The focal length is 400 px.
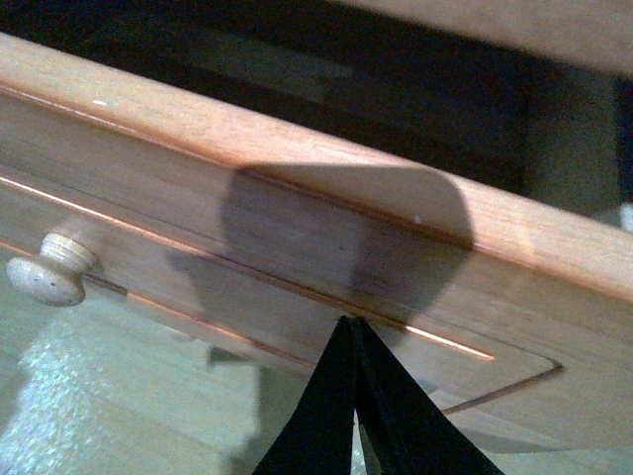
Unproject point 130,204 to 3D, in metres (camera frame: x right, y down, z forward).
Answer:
(-0.041, -0.008, 0.087)

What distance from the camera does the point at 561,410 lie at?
0.317 ft

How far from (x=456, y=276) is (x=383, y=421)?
0.091 ft

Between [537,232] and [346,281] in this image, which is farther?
[346,281]

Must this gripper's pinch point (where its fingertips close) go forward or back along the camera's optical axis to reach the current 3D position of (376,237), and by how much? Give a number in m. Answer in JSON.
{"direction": "back", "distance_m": 0.034}

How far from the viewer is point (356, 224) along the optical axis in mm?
65

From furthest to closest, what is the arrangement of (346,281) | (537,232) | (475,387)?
(475,387), (346,281), (537,232)

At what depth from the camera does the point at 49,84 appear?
0.069 metres

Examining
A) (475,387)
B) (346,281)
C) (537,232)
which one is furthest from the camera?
(475,387)

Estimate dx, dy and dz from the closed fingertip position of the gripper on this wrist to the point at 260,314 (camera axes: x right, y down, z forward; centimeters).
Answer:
(-2.5, -0.1, 2.0)

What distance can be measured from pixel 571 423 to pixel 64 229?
6.11 inches

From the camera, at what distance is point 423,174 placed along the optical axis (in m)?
0.064

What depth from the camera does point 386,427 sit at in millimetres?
66

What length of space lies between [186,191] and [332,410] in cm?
4.7

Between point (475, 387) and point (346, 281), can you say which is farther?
point (475, 387)

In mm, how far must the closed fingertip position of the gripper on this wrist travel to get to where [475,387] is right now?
39

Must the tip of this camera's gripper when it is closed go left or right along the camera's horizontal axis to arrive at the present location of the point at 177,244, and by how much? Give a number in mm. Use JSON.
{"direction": "left", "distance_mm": 43}

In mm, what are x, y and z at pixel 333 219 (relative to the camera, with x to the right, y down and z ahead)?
(3, -4, 66)

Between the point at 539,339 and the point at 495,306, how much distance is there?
0.012 meters

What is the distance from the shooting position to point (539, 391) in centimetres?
9.1

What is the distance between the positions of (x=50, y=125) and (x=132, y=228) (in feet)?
0.107

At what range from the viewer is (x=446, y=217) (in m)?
0.061

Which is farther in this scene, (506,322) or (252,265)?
(252,265)

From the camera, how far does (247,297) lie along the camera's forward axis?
11.2 centimetres

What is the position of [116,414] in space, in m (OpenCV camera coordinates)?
(-0.206, 0.176, 0.400)

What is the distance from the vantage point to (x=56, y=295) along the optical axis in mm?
128

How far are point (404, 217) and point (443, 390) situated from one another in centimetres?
7.8
